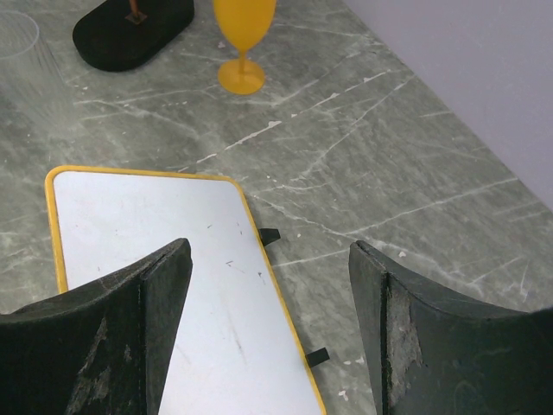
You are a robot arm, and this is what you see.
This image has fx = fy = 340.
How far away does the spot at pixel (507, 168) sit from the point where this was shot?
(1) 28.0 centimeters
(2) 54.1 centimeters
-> (2)
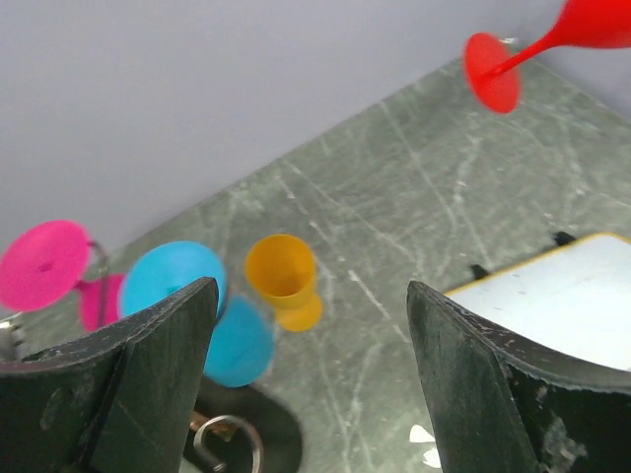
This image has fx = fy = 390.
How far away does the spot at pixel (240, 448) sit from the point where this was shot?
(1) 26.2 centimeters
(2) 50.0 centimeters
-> (2)
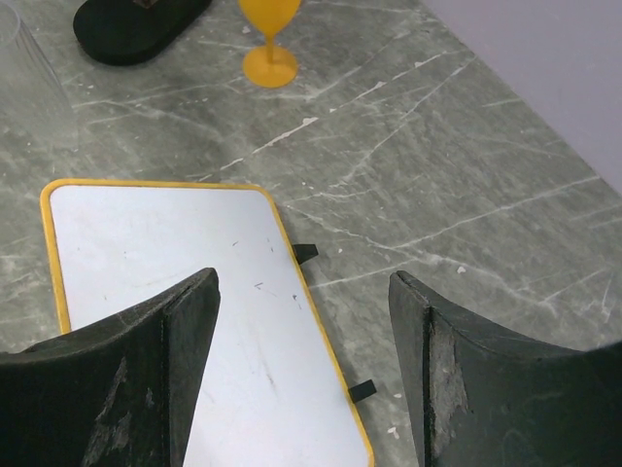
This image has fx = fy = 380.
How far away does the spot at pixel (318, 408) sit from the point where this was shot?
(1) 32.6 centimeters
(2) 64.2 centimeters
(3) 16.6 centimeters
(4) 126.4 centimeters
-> (1)
